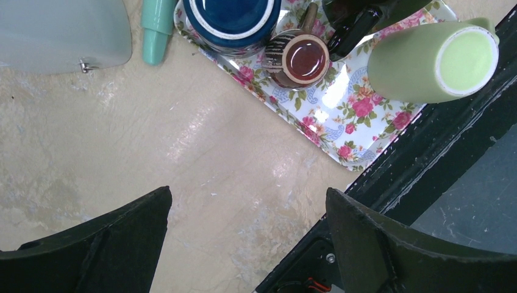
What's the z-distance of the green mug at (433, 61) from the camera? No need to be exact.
Its depth is about 220 mm.

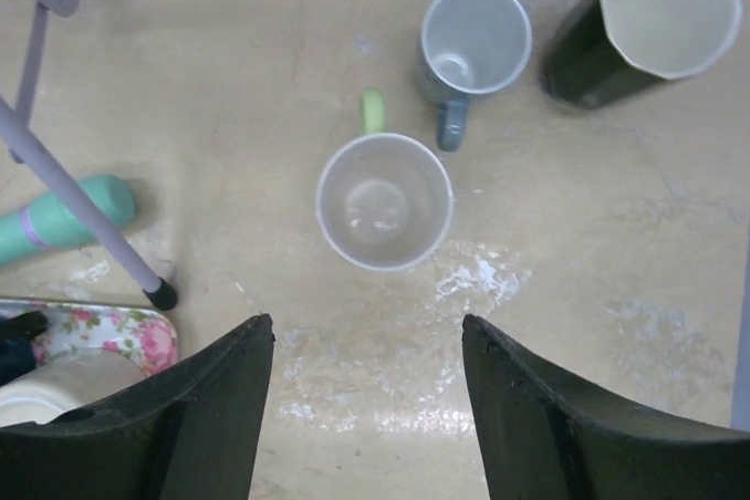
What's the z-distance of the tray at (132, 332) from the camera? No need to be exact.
Its depth is about 376 mm.

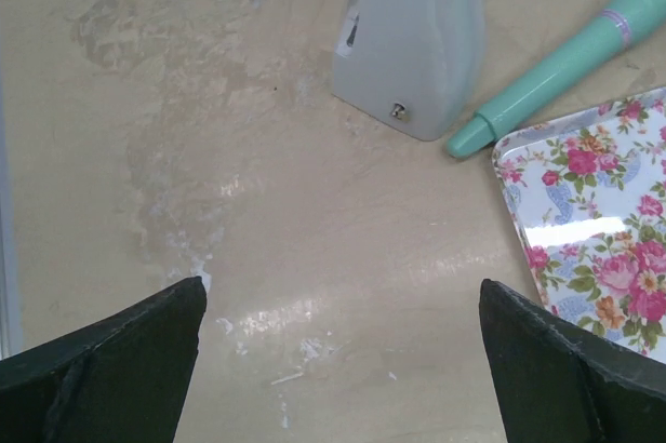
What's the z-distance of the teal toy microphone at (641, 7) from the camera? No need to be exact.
Its depth is about 380 mm.

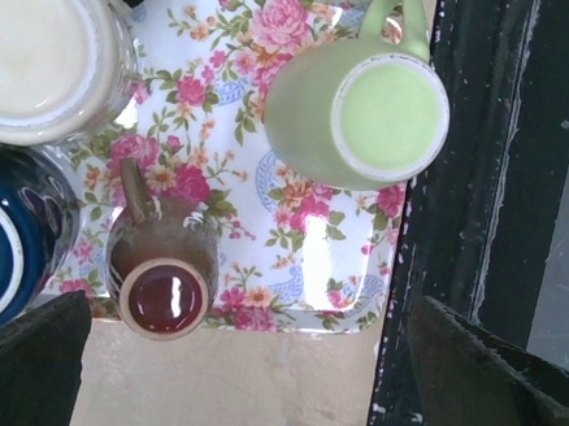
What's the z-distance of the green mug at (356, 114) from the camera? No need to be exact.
Its depth is about 245 mm.

